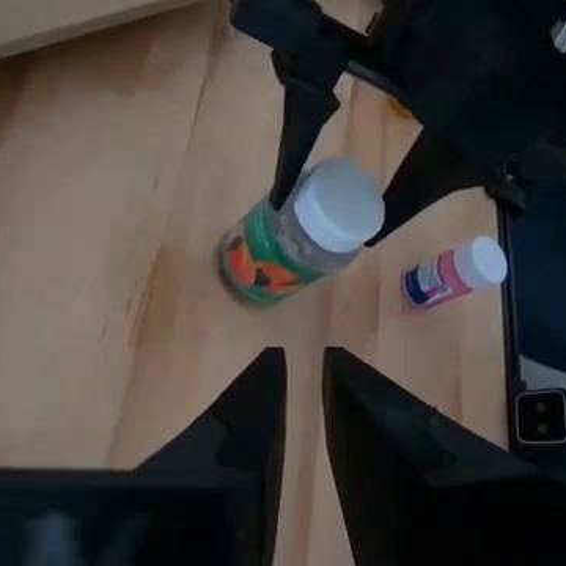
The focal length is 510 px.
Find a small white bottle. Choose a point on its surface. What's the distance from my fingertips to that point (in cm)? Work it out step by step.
Where the fingertips would meet: pixel (311, 376), depth ≈ 11.0 cm
Small white bottle: pixel (469, 268), depth ≈ 37.6 cm
Ahead = object depth - fingertip depth = 37.6 - 11.0 = 26.6 cm
Right of the fingertips ≈ 14.2 cm
Down from the fingertips ≈ -3.3 cm
Total distance = √(ahead² + right² + down²) = √(26.6² + 14.2² + (-3.3)²) = 30.3 cm
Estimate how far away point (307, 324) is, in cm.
37.8
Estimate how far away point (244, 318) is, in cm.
35.5
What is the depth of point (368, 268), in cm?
42.4
